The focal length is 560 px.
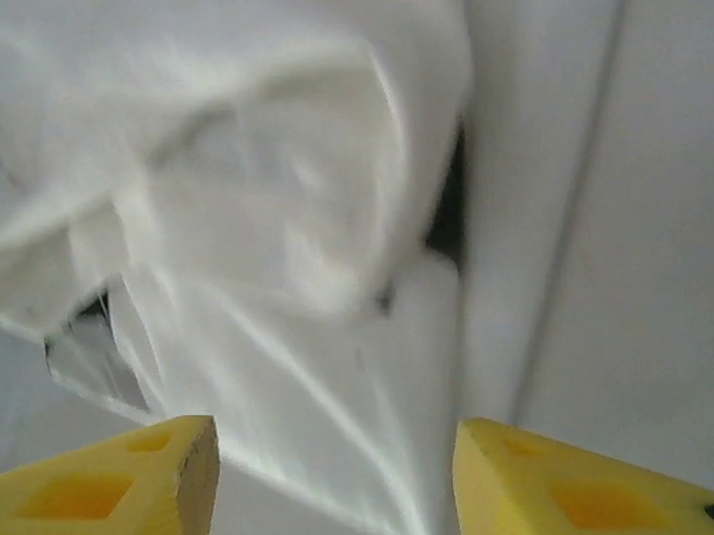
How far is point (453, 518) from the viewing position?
0.16 meters

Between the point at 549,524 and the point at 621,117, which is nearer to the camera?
the point at 549,524

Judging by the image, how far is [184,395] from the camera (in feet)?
0.63

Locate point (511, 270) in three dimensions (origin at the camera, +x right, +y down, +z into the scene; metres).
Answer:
(0.039, 0.001, 0.146)

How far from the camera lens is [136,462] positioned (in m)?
0.07

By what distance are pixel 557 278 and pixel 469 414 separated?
0.147 feet

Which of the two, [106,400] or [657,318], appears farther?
[106,400]

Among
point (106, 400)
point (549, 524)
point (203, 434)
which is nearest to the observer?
point (549, 524)

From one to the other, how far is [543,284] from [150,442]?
100 mm

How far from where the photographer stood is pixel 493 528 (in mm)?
77

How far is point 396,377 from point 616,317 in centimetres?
5.8

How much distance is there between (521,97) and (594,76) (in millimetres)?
17

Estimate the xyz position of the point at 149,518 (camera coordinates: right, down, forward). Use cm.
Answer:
(-2.4, 2.9, 6.3)

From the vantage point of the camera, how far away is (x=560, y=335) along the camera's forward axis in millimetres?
141

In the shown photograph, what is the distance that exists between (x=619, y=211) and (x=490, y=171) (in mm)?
32

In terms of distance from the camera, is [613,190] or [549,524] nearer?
[549,524]

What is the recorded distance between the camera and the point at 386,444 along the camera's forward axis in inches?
6.20

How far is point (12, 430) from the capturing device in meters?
0.31

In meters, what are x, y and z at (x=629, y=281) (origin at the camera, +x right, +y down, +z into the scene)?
(0.062, 0.003, 0.131)

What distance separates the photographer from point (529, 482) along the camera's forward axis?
72 mm

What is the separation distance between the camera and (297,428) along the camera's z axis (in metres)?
0.17

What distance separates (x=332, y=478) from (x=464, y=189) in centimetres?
9.3

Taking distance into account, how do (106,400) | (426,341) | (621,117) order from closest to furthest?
(621,117) < (426,341) < (106,400)
